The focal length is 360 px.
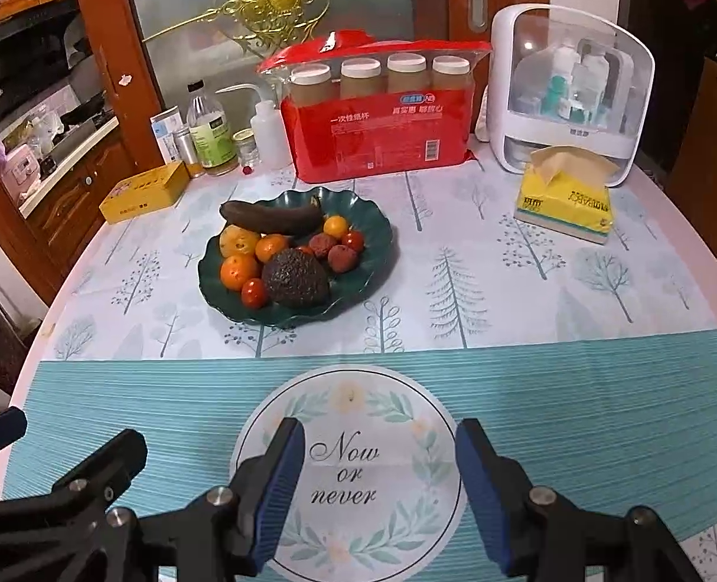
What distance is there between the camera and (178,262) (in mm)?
479

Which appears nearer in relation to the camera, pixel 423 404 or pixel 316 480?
pixel 316 480

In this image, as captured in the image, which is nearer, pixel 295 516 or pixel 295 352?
pixel 295 516

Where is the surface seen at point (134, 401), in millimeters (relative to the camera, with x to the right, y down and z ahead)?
(-250, 113, 331)

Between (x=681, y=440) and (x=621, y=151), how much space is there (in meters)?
0.440

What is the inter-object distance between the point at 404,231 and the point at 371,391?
225 millimetres

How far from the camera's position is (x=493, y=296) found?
14.57 inches

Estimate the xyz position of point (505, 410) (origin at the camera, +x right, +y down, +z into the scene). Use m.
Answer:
(0.128, 0.102, 0.283)

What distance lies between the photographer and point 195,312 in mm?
406

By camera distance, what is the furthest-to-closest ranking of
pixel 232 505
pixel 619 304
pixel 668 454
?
1. pixel 619 304
2. pixel 668 454
3. pixel 232 505

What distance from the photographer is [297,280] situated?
1.140ft

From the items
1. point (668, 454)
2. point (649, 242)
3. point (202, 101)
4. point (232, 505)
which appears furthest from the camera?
point (202, 101)

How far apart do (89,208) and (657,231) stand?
1.918 meters

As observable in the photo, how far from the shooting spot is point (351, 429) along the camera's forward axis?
29.1cm

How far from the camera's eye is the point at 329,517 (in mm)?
241

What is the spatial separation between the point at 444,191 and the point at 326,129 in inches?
7.66

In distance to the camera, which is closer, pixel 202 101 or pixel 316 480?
pixel 316 480

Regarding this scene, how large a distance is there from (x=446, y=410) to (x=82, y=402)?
42.3cm

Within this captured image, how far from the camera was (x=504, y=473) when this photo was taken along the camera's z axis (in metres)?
0.081

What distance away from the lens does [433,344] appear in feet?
1.112

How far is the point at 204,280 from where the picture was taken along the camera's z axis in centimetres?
40.8

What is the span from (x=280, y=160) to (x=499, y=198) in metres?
0.381

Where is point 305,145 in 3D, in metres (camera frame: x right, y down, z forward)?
(-0.081, -0.218, 0.506)
